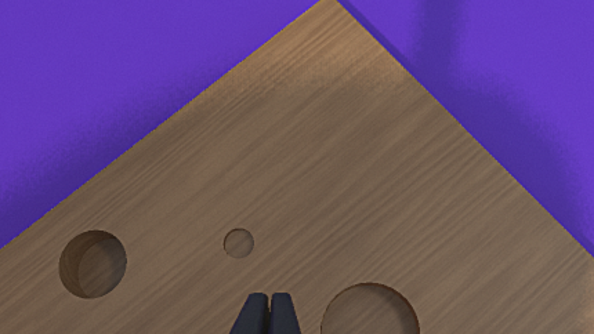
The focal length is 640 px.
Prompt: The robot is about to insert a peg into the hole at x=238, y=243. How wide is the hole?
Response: 10 millimeters

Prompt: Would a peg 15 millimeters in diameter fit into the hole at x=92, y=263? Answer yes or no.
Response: yes

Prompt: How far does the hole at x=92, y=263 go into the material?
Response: 17 millimeters

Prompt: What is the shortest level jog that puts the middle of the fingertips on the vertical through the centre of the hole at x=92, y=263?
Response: 74 millimeters

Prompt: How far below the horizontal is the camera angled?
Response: 73 deg

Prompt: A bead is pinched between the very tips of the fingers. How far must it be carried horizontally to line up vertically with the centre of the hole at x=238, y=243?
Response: 36 millimeters

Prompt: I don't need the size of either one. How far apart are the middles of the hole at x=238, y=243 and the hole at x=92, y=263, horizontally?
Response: 50 millimeters

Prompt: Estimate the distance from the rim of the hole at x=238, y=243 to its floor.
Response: 3 millimeters

